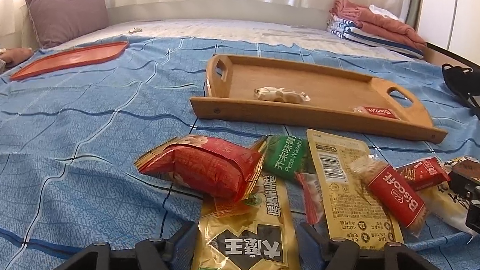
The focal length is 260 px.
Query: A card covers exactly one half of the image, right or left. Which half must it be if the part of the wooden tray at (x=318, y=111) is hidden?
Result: right
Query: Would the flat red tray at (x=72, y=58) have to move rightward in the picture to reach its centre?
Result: yes
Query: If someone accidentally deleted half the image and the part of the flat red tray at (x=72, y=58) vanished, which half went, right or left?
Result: left
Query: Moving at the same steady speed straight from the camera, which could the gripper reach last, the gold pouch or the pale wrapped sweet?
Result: the pale wrapped sweet
